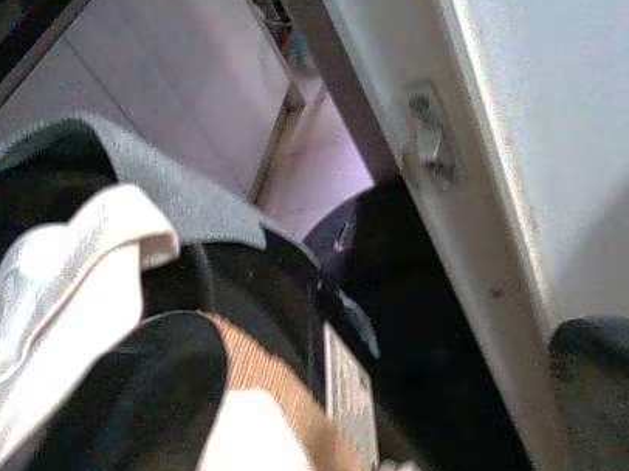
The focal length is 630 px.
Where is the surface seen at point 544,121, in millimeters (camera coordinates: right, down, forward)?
(113, -55, 309)

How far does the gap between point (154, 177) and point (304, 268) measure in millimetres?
88

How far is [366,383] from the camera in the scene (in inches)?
12.71

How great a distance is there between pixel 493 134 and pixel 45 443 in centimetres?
28.4

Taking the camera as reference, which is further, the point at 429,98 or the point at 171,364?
the point at 429,98

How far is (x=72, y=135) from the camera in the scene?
0.24m

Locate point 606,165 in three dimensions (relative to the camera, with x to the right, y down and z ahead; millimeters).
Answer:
(150, -36, 320)

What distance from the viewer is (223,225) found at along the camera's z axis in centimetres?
26.0

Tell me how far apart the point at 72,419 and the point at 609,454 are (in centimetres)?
6.9

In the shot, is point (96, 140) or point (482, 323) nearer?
point (96, 140)

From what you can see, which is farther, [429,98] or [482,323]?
[482,323]

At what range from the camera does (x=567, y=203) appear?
0.34 metres

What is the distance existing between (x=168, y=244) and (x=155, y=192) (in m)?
0.03

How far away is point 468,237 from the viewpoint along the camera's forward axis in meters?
0.37

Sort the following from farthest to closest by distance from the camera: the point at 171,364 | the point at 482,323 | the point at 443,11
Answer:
the point at 482,323 > the point at 443,11 > the point at 171,364

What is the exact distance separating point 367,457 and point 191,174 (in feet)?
0.51

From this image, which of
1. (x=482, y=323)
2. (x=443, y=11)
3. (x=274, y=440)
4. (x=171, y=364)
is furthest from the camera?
(x=482, y=323)

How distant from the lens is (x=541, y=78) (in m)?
0.29

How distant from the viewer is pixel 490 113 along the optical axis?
0.31 m

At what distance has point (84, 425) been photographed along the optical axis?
0.07m

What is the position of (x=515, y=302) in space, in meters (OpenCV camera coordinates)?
(0.131, 0.044, 0.406)

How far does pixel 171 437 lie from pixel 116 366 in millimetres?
11

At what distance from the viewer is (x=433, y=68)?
0.29 metres
